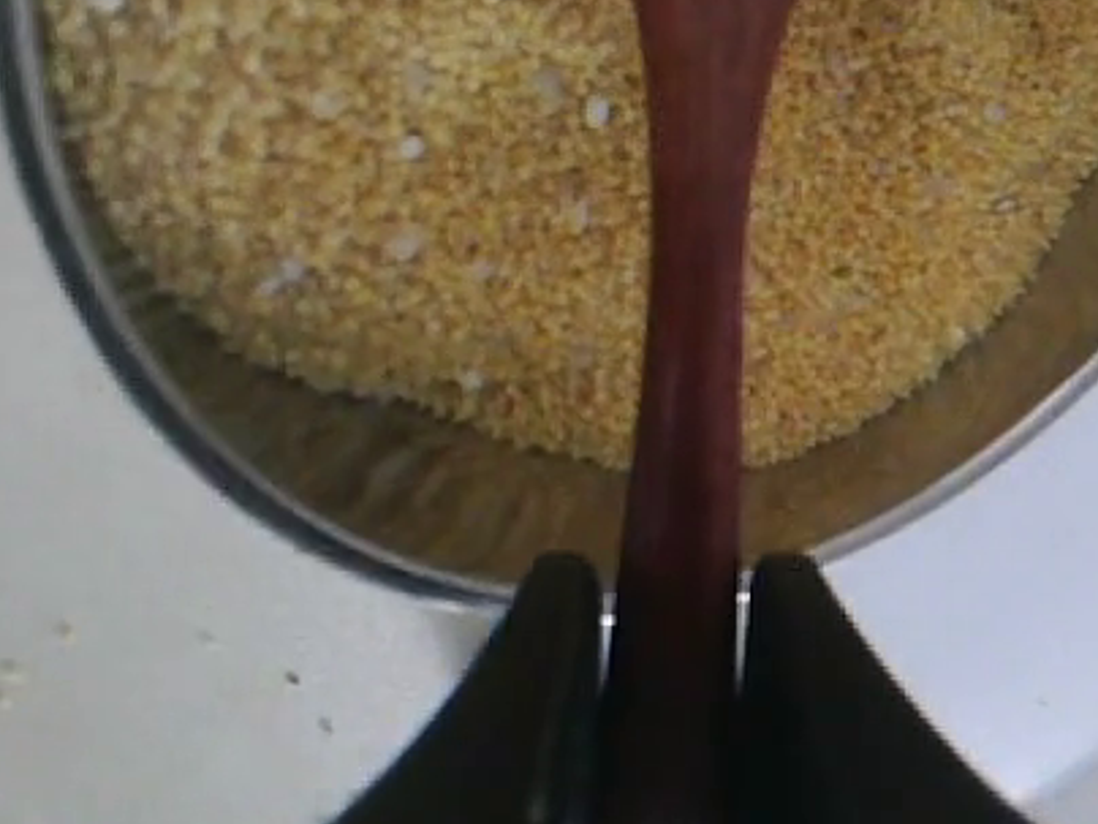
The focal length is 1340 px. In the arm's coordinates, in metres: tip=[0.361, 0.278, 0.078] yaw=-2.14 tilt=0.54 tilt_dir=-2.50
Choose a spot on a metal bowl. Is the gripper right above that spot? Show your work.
Metal bowl: pixel (417, 501)
Where the gripper would land: (525, 453)
Error right in the image ≈ -0.014 m
Error up in the image ≈ 0.004 m
Image right, in the arm's axes = (cos(yaw), sin(yaw)) = (cos(-2.14), sin(-2.14)) = (-0.539, -0.842)
Image up, in the arm's axes = (-sin(yaw), cos(yaw)) = (0.842, -0.539)
Move = error right × image right + error up × image up = -0.014 × (-0.539, -0.842) + 0.004 × (0.842, -0.539) = (0.011, 0.010) m
Target = tip + move = (0.361, 0.278) + (0.011, 0.010) = (0.372, 0.288) m
Distance to move = √(0.011² + 0.010²) = 0.015 m
Lined up (within 0.02 m)? 0.015 < 0.02, so yes
